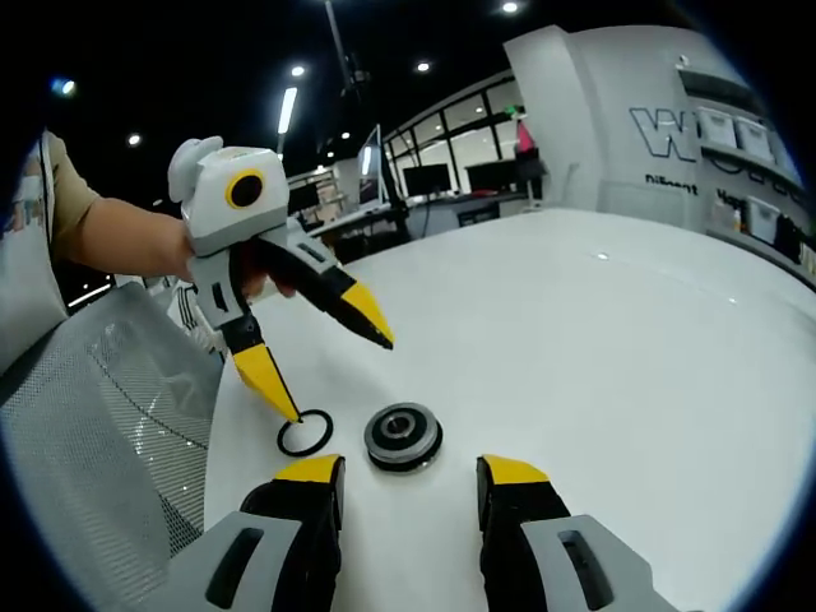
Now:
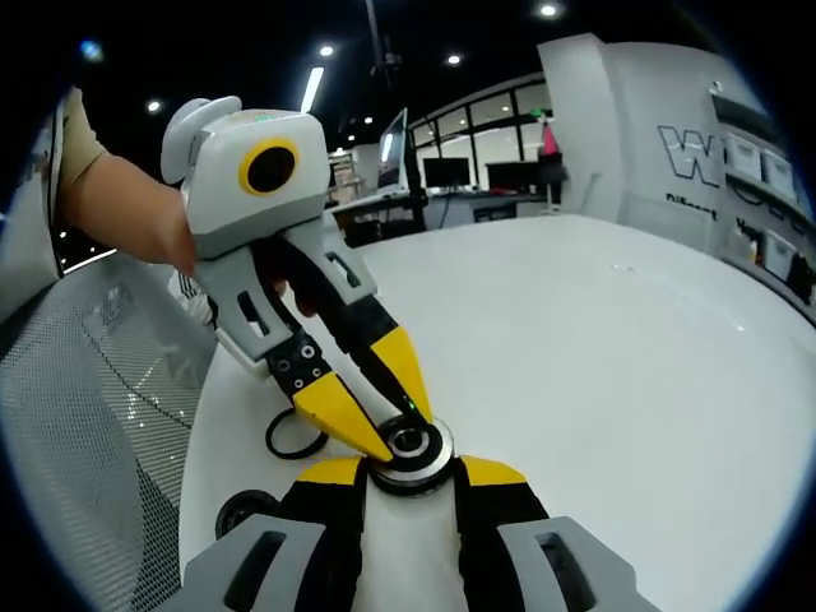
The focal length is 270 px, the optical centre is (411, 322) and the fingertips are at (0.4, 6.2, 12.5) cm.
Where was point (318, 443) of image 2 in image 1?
[323, 439]
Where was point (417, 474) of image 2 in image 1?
[407, 451]
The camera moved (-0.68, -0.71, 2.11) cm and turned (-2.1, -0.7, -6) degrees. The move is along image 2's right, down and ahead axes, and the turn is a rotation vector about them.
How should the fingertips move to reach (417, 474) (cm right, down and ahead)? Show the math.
Same point in image 1: (407, 451)
Lens distortion: too large to triangulate
Depth by eye ≈ 10.4 cm
Right of the camera ≈ 0.3 cm
Down from the camera ≈ 6.6 cm
Offset = (right, down, depth) − fingertips = (0.3, 6.6, 10.4) − (0.4, 6.2, 12.5) = (-0.1, 0.4, -2.1) cm
Between the fingers? yes
